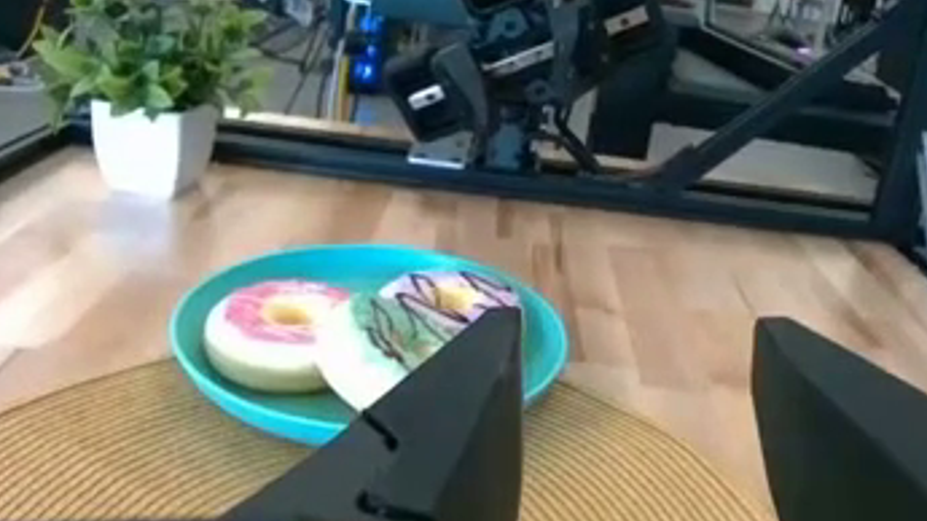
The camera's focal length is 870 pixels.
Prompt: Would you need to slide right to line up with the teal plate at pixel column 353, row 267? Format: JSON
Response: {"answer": false}

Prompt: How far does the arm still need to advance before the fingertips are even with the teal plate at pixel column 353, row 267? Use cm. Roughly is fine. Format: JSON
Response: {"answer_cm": 33}

